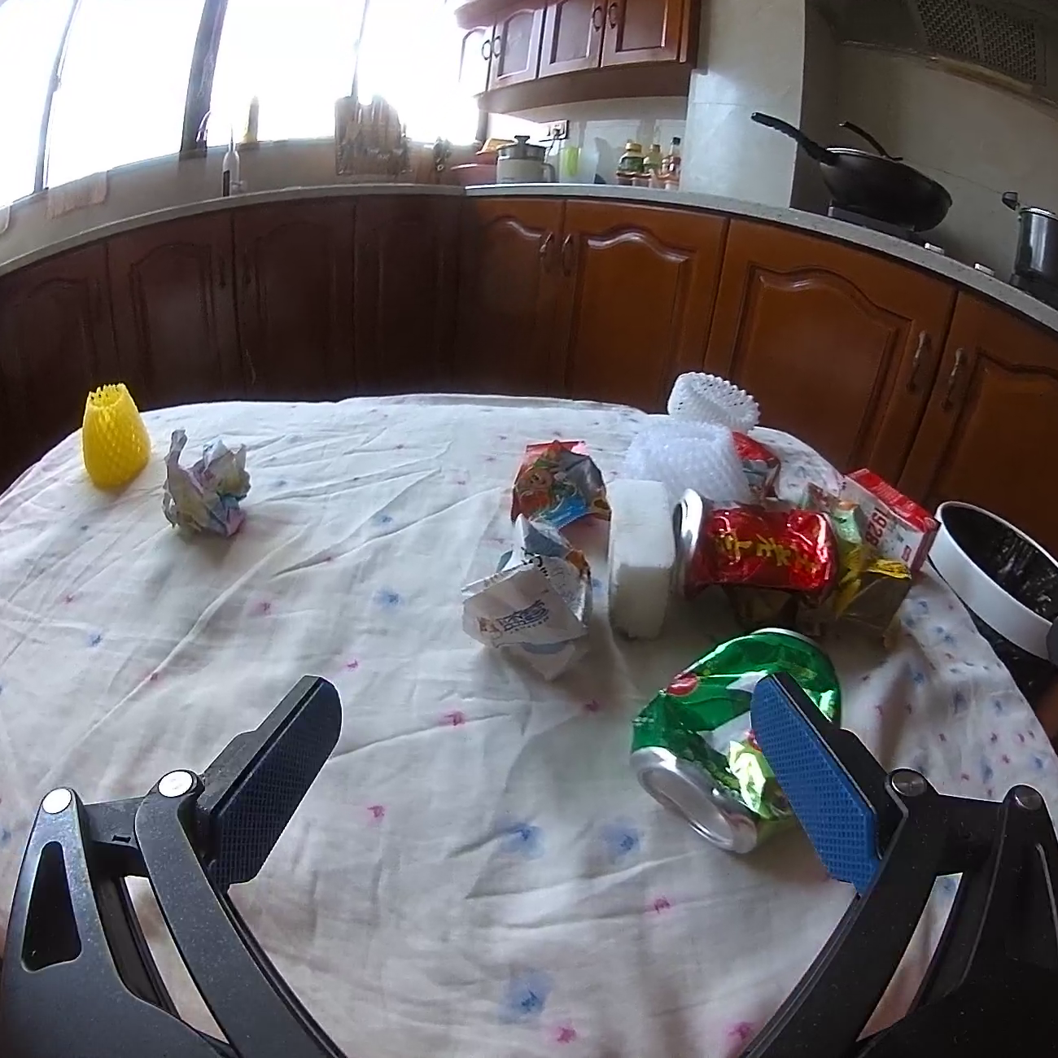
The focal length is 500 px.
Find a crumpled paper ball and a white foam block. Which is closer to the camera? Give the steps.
Crumpled paper ball: pixel (206, 492), depth ≈ 25.9 cm
White foam block: pixel (640, 561), depth ≈ 22.0 cm
Comparison: 22.0 < 25.9
Answer: white foam block
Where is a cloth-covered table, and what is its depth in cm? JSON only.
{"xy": [242, 649], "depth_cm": 20.8}
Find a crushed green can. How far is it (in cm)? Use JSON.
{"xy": [723, 732], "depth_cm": 17.0}
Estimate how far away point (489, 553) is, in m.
0.288
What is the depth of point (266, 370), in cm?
118.3
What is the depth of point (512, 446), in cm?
40.0
